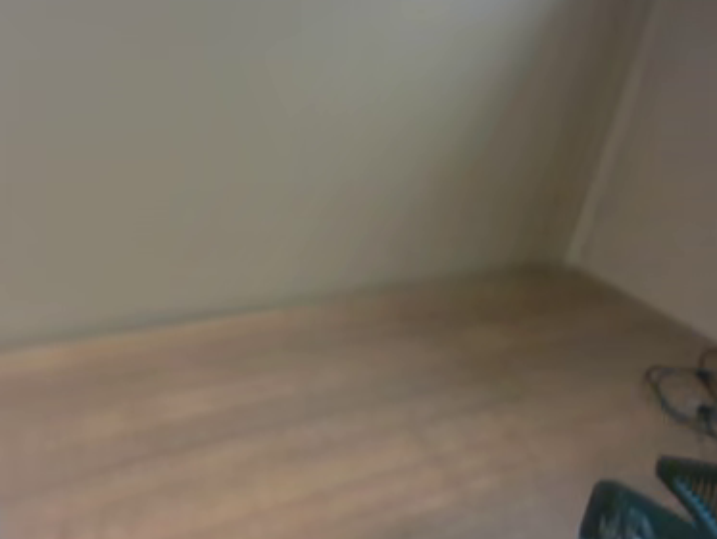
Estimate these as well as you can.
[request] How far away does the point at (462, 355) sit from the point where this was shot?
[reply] 33.4 in
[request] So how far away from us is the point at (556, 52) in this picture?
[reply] 38.8 in
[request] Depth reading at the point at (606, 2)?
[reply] 39.2 in
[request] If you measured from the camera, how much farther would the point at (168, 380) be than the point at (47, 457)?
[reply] 5.4 in
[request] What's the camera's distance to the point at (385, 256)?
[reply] 38.5 in
